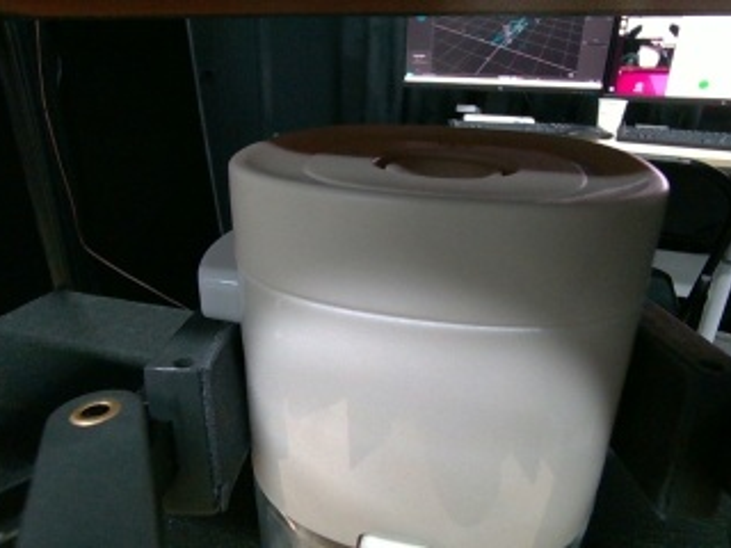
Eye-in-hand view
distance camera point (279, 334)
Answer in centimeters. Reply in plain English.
The depth is 7 cm.
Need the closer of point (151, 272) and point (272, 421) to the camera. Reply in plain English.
Point (272, 421), it seems.
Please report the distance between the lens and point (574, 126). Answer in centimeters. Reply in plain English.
Estimated at 135 cm.
